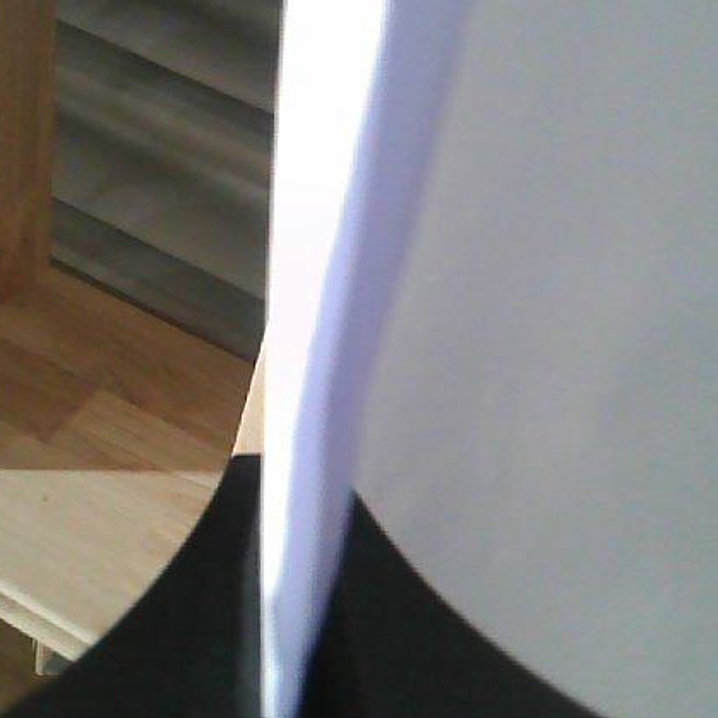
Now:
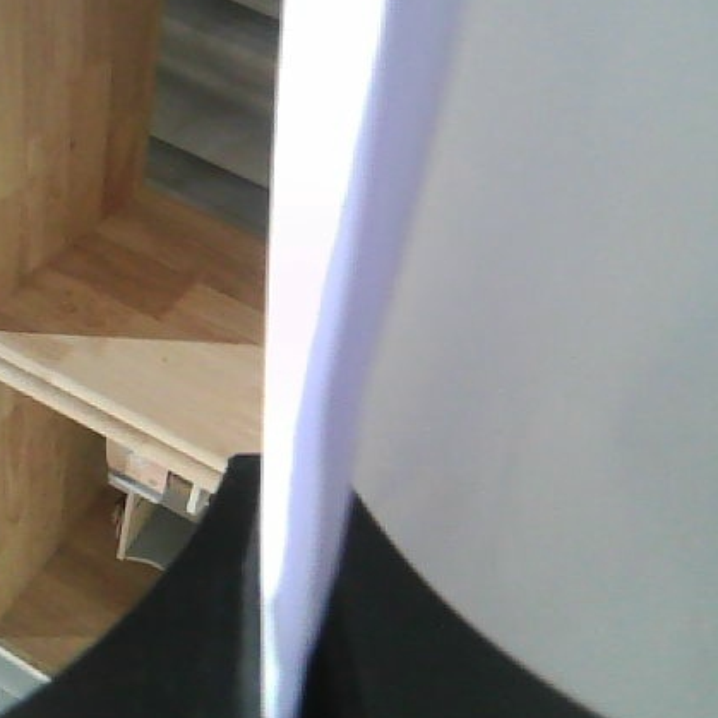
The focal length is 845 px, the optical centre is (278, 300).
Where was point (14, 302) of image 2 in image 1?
out of view
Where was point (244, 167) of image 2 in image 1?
[168, 240]
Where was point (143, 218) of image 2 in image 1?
[43, 307]
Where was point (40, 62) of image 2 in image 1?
out of view
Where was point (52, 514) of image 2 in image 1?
out of view
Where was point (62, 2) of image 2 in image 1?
out of view
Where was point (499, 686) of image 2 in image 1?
on the gripper
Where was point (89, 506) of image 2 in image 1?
hidden
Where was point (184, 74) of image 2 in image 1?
[100, 134]
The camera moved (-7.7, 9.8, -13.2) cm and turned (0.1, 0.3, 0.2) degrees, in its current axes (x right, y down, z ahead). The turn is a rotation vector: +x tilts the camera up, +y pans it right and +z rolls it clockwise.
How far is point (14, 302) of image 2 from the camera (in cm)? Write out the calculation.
Same point in image 1: out of view, so can't triangulate
Depth ≈ 79.8 cm
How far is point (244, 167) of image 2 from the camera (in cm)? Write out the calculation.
Same point in image 1: (168, 240)
Lens distortion: small
With the camera's turn undone = (168, 240) rotated by (-0.1, -0.3, -0.2) degrees = (163, 242)
Shift in x = 163 - 244 = -81 px
Pixels from centre = 163 - 278 = -115 px
Depth = (focal length · move right - pixels from centre · move ahead) / shift = (845 · (-7.7) - (-115) · (-13.2)) / (-81) = (-6506.5 - 1518) / (-81) = -8024.5 / (-81) = 99.1 cm
